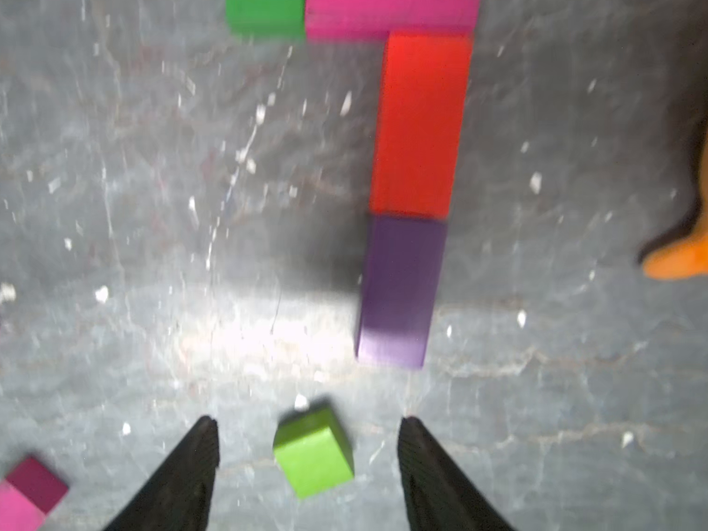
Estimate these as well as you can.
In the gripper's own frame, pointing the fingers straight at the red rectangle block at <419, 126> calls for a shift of 3.8 centimeters to the right and 7.4 centimeters up.
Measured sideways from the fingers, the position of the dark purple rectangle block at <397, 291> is 3.3 centimeters to the right.
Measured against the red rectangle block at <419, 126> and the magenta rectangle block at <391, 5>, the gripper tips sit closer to the red rectangle block.
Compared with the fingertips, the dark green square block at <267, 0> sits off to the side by 1.8 centimeters to the left.
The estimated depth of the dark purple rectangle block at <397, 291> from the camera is 13.1 centimeters.
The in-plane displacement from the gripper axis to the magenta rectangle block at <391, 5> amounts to 2.6 centimeters to the right and 11.1 centimeters up.
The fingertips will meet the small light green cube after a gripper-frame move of 0.2 centimeters to the left, 5.9 centimeters down and 3.2 centimeters forward.
